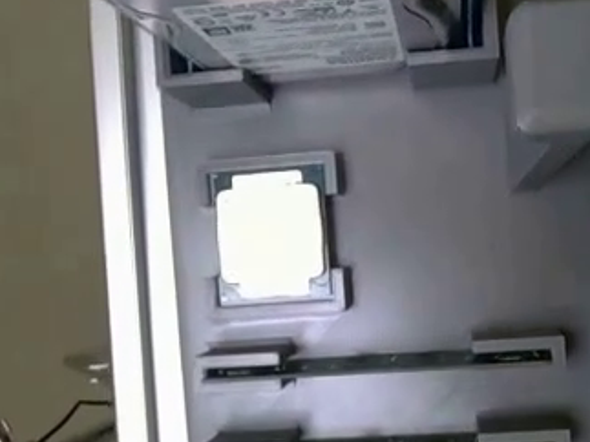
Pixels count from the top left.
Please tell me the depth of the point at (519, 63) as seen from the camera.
155 millimetres

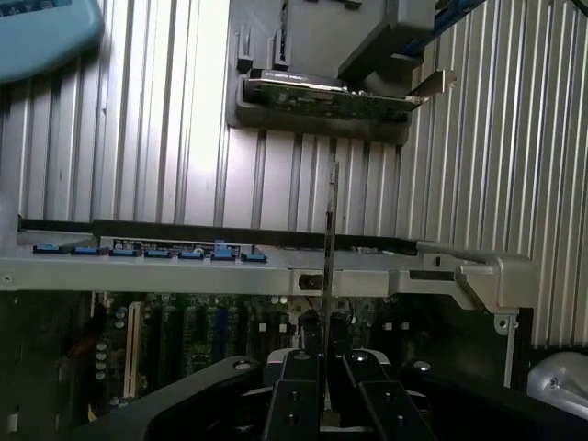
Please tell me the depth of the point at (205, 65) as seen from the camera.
368 millimetres

